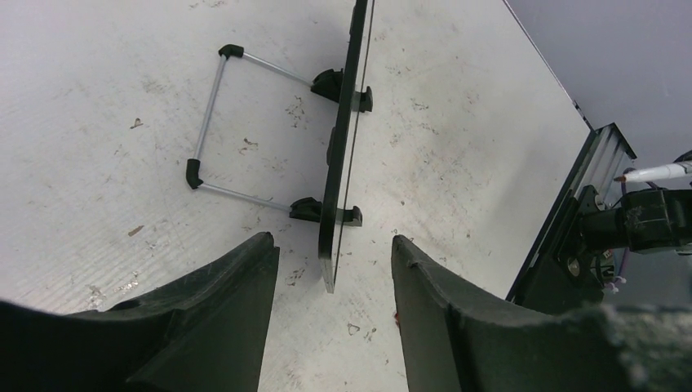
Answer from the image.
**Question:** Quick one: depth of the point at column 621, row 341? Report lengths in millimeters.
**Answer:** about 32 millimeters

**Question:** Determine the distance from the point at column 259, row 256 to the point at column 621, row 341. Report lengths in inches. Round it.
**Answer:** about 4 inches

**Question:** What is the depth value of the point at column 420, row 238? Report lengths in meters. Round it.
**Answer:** about 0.42 meters

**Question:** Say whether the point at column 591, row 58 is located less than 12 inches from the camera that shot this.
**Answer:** no

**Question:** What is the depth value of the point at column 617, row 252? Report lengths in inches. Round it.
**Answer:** about 25 inches

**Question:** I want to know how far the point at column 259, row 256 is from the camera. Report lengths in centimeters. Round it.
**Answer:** about 12 centimeters

